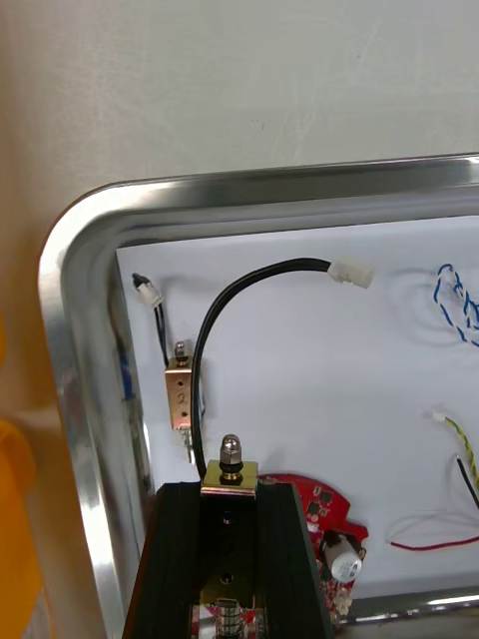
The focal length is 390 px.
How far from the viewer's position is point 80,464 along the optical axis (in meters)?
0.163

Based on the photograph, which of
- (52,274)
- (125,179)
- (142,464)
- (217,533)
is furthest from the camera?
(142,464)

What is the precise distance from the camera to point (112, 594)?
0.180 meters

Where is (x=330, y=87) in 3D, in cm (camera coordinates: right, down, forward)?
(4.3, -9.5, 16.6)

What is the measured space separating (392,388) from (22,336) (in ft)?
0.590

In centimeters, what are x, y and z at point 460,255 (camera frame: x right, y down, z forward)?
(10.9, -2.6, 18.3)

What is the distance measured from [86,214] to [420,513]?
0.740ft

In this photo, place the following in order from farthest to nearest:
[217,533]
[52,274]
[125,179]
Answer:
[125,179]
[52,274]
[217,533]

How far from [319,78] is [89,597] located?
0.936 feet

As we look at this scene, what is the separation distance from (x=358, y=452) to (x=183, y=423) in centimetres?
9.4

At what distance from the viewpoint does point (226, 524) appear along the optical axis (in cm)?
9.4

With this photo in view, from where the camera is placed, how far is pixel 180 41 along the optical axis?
0.158 m

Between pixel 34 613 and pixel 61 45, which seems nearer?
pixel 61 45

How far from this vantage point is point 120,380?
0.178 metres

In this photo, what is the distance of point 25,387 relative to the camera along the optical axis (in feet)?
0.609

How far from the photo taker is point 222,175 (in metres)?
0.141

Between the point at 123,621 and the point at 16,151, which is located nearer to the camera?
the point at 16,151

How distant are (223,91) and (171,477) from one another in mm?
182

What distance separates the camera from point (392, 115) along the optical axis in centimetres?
17.0

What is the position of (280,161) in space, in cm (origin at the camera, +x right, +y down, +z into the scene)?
(2.2, -6.5, 17.1)

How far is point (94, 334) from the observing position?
16.2cm

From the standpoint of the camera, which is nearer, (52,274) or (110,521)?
(52,274)

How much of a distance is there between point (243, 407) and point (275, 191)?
10.4 centimetres
